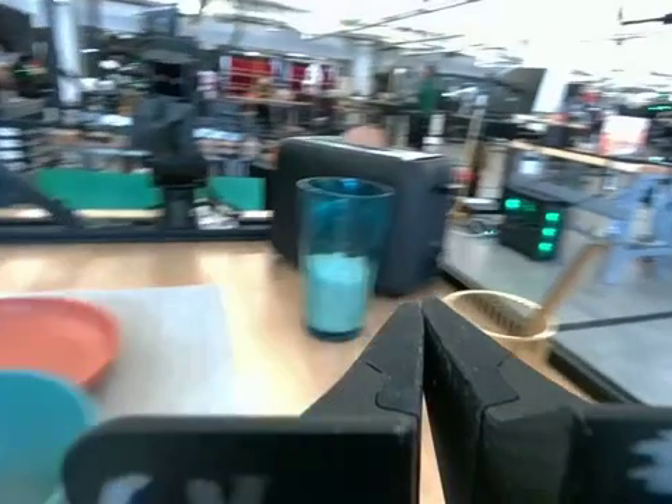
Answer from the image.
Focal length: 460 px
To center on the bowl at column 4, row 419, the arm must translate left.
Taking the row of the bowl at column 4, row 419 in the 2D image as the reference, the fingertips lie above it.
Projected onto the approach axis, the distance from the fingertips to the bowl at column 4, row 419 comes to 129 millimetres.
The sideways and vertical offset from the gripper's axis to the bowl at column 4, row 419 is 235 millimetres left and 141 millimetres down.
